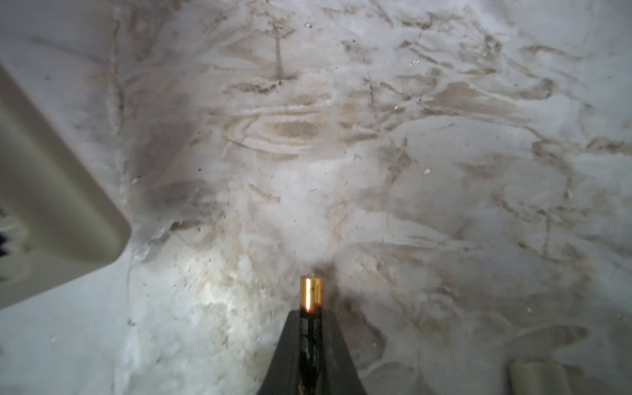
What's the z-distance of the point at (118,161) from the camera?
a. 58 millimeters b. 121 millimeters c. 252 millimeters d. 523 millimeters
b. 121 millimeters
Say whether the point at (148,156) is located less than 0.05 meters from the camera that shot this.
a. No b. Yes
a. No
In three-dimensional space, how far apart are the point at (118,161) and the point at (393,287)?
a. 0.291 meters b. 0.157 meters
b. 0.157 meters
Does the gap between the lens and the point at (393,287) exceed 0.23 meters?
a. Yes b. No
b. No
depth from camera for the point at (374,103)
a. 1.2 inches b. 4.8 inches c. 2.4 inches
b. 4.8 inches
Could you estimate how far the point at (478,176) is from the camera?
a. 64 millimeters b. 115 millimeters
b. 115 millimeters
